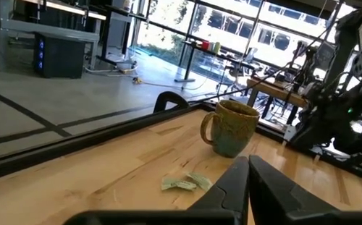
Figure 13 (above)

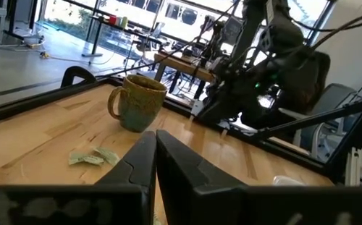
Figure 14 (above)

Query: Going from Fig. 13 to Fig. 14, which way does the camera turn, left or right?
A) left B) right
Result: B
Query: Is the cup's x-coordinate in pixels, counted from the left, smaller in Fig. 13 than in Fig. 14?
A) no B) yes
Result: A
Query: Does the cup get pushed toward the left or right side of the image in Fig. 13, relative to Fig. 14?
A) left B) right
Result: B
